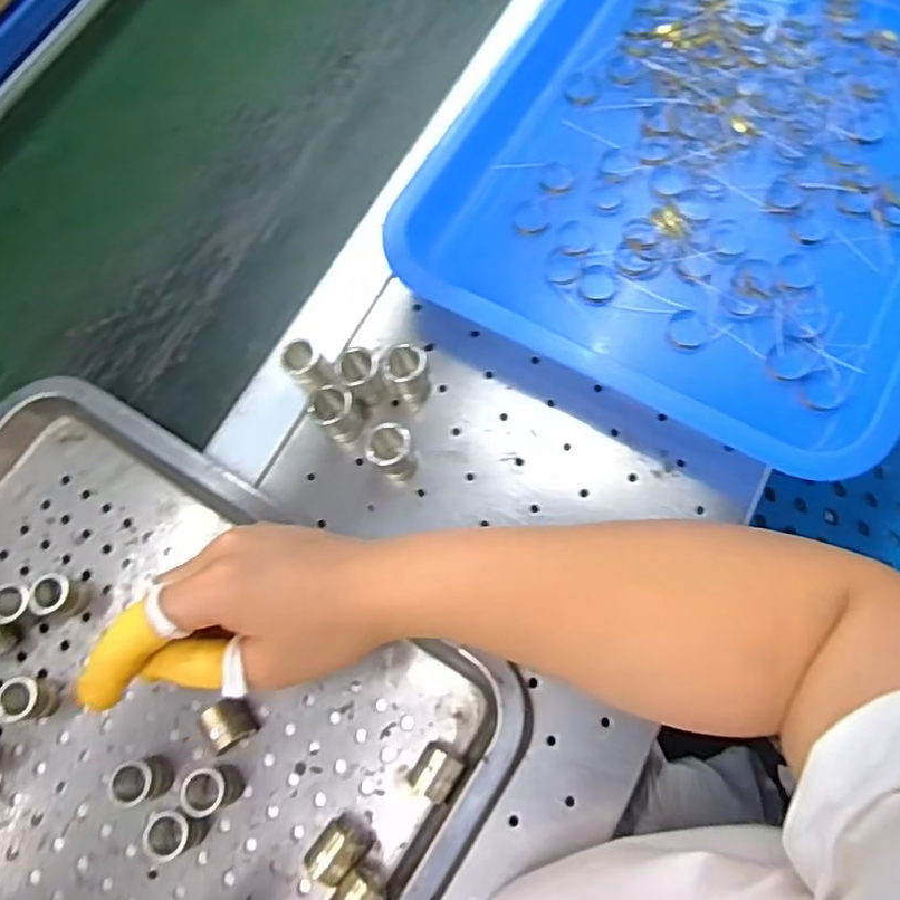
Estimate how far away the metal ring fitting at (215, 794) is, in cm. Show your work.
Edges: (179, 789), (243, 789)
Actual size ≈ 3.0 cm
Apparent size = 243 - 179 = 64 px
Focal length ≈ 700 px
Distance = focal length * actual size / apparent size = 700 * 3.0 / 64 = 32.8 cm
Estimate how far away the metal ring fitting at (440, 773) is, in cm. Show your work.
Edges: (452, 749), (421, 796)
Actual size ≈ 2.6 cm
Apparent size = sqrt((452 - 421)^2 + (796 - 749)^2) = 56 px
Distance = focal length * actual size / apparent size = 700 * 2.6 / 56 = 32.5 cm
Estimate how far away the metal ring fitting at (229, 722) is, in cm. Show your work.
Edges: (206, 736), (252, 707)
Actual size ≈ 2.6 cm
Apparent size = sqrt((252 - 206)^2 + (736 - 707)^2) = 54 px
Distance = focal length * actual size / apparent size = 700 * 2.6 / 54 = 33.7 cm
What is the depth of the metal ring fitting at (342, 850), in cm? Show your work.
Edges: (362, 823), (311, 879)
Actual size ≈ 3.4 cm
Apparent size = sqrt((362 - 311)^2 + (879 - 823)^2) = 76 px
Distance = focal length * actual size / apparent size = 700 * 3.4 / 76 = 31.3 cm
